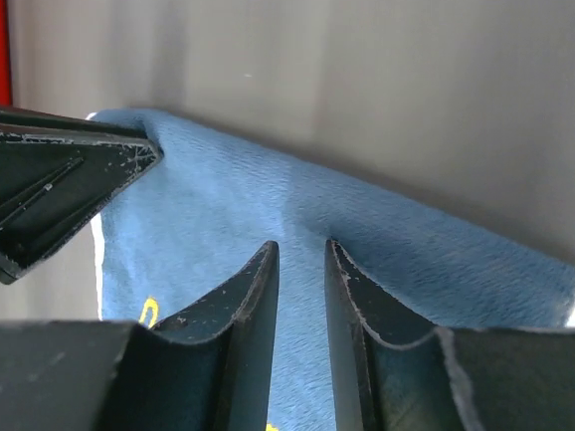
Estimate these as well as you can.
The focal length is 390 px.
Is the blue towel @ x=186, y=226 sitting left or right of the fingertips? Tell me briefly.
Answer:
left
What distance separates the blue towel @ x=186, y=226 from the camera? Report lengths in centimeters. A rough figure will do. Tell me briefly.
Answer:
Its depth is about 21 cm.
